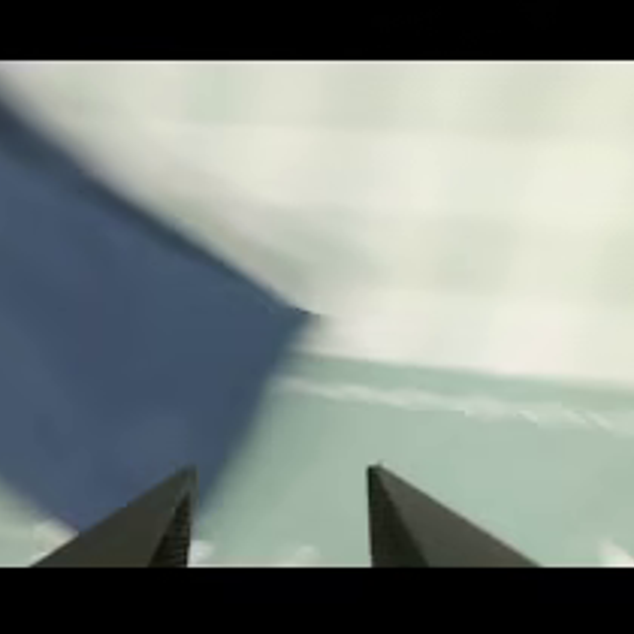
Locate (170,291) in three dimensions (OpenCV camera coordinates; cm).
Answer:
(-8.5, -1.5, 39.6)

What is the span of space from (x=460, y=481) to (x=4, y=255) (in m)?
0.297

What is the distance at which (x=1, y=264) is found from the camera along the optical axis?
16.26 inches

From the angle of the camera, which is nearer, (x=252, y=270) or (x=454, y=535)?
(x=454, y=535)

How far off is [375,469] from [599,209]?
20.8 centimetres

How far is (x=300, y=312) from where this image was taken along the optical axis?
0.381 metres

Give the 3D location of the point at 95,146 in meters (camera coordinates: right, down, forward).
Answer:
(-0.128, -0.099, 0.399)

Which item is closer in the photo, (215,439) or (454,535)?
(454,535)

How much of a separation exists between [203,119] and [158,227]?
65 millimetres

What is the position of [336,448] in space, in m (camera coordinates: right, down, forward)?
(0.011, 0.073, 0.382)

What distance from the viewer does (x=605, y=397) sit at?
34.7cm

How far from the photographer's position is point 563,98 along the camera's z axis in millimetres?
335

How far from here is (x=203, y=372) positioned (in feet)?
1.304

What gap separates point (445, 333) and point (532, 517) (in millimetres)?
106

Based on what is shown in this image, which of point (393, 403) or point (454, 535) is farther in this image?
point (393, 403)

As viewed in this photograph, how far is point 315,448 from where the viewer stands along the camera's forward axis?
1.263ft

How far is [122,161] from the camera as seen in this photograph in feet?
1.300

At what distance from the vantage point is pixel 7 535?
0.454 metres

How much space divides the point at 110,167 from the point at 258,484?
0.203 m

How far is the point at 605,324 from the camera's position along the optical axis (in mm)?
344

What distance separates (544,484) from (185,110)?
27.8cm
